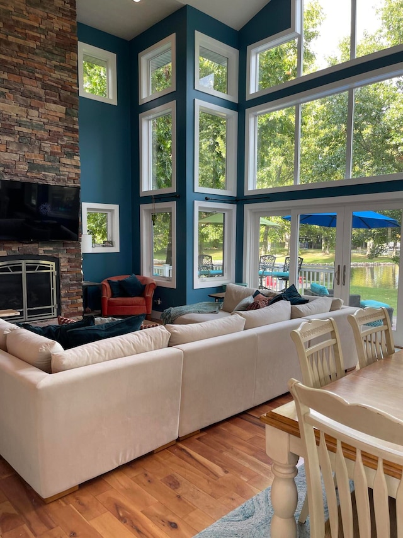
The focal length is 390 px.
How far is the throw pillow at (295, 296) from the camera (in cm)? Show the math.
Edges: (288, 286), (305, 303)
True span: about 26.7 cm
Apparent span = sqrt((305 - 288)^2 + (303 - 286)^2) = 24 px
Depth = focal length * true span / apparent span = 390 * 26.7 / 24 = 433.9 cm
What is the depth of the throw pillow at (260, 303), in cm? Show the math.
Edges: (246, 309), (271, 297)
True span: about 30.0 cm
Apparent span = sqrt((271 - 246)^2 + (309 - 297)^2) = 28 px
Depth = focal length * true span / apparent span = 390 * 30.0 / 28 = 417.9 cm
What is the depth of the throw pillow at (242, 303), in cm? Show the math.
Edges: (232, 312), (252, 296)
True span: about 28.9 cm
Apparent span = sqrt((252 - 232)^2 + (312 - 296)^2) = 26 px
Depth = focal length * true span / apparent span = 390 * 28.9 / 26 = 433.5 cm
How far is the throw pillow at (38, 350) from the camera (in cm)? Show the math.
Edges: (6, 334), (51, 357)
True span: about 29.4 cm
Apparent span = sqrt((51 - 6)^2 + (357 - 334)^2) = 51 px
Depth = focal length * true span / apparent span = 390 * 29.4 / 51 = 224.8 cm
